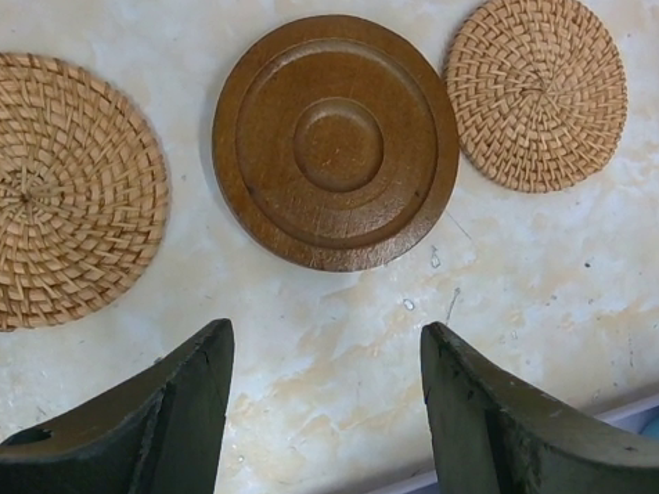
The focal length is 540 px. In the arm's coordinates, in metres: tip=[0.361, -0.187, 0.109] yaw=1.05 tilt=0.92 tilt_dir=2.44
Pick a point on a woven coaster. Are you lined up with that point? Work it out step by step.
Woven coaster: pixel (22, 193)
Where the gripper would land if it went straight down: (284, 315)
Gap right in the picture ≈ -0.104 m
Gap up in the picture ≈ 0.050 m
Picture right, in the arm's axes = (cos(yaw), sin(yaw)) = (cos(1.05), sin(1.05)) = (0.498, 0.867)
Picture up, in the arm's axes = (-sin(yaw), cos(yaw)) = (-0.867, 0.498)
Move = gap right · picture right + gap up · picture up = -0.104 · (0.498, 0.867) + 0.050 · (-0.867, 0.498) = (-0.095, -0.065) m
Target = tip + move = (0.361, -0.187) + (-0.095, -0.065) = (0.266, -0.252) m
Distance to move = √((-0.095)² + (-0.065)²) = 0.115 m
Lined up (within 0.02 m)? 0.115 ≥ 0.02, so no
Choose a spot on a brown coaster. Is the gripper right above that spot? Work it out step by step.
Brown coaster: pixel (337, 148)
Where the gripper would land if it went straight down: (284, 315)
Gap right in the picture ≈ 0.022 m
Gap up in the picture ≈ 0.072 m
Picture right, in the arm's axes = (cos(yaw), sin(yaw)) = (cos(1.05), sin(1.05)) = (0.498, 0.867)
Picture up, in the arm's axes = (-sin(yaw), cos(yaw)) = (-0.867, 0.498)
Move = gap right · picture right + gap up · picture up = 0.022 · (0.498, 0.867) + 0.072 · (-0.867, 0.498) = (-0.051, 0.055) m
Target = tip + move = (0.361, -0.187) + (-0.051, 0.055) = (0.310, -0.132) m
Distance to move = √((-0.051)² + 0.055²) = 0.075 m
Lined up (within 0.02 m)? 0.075 ≥ 0.02, so no
